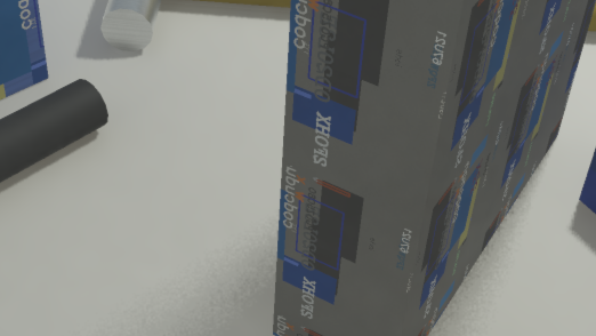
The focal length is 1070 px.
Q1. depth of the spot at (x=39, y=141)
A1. 48.6 cm.

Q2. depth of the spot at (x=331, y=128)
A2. 34.7 cm.

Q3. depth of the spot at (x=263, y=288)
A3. 45.1 cm.

